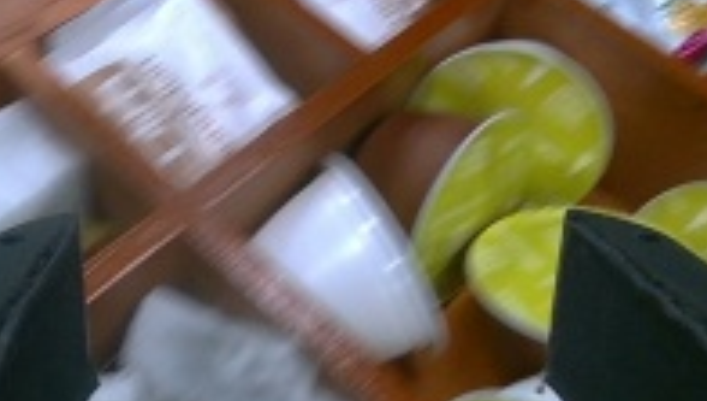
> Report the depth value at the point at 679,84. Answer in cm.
21.9 cm.
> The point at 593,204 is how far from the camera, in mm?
250 mm.
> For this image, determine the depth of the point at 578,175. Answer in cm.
21.9 cm.
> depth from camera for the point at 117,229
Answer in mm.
172 mm.
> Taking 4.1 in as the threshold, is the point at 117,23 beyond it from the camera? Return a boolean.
True
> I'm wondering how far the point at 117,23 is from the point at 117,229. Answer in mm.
56 mm.
